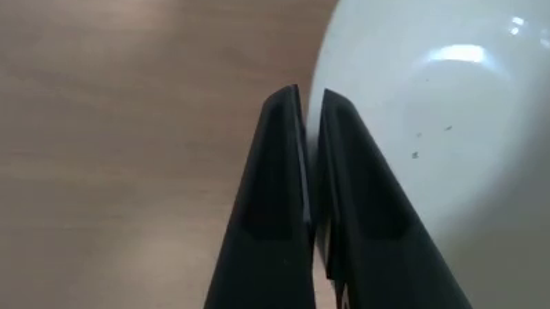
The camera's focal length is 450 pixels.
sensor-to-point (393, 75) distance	15.7 cm
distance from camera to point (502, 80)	16.5 cm
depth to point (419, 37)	15.4 cm
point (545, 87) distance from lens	16.3 cm
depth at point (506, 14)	15.4 cm
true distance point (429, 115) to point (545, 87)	4.4 cm
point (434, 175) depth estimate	16.7 cm
